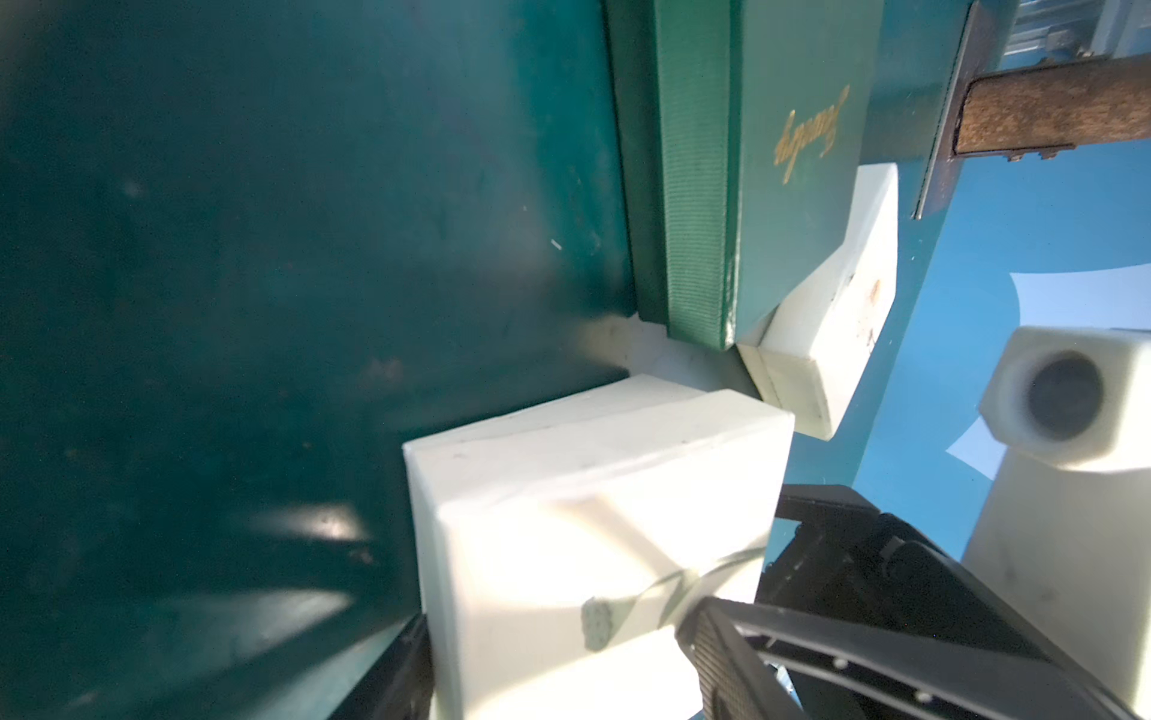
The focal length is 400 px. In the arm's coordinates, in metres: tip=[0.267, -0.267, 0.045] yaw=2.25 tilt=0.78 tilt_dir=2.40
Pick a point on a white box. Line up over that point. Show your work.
White box: at (593, 508)
Where the gripper would land: (569, 611)
Offset right in the image ≈ -0.002 m
Offset up in the image ≈ 0.032 m
Image right, in the arm's axes = (cos(yaw), sin(yaw)) = (cos(2.25), sin(2.25)) = (-0.628, 0.778)
Image up, in the arm's axes = (-sin(yaw), cos(yaw)) = (-0.778, -0.628)
Move = offset right × image right + offset up × image up = -0.002 × (-0.628, 0.778) + 0.032 × (-0.778, -0.628) = (-0.024, -0.022) m
Goal = tip + move = (0.267, -0.267) + (-0.024, -0.022) = (0.243, -0.289) m
Length of the move = √((-0.024)² + (-0.022)²) = 0.033 m
Lined up already (within 0.02 m)? 0.033 ≥ 0.02, so no
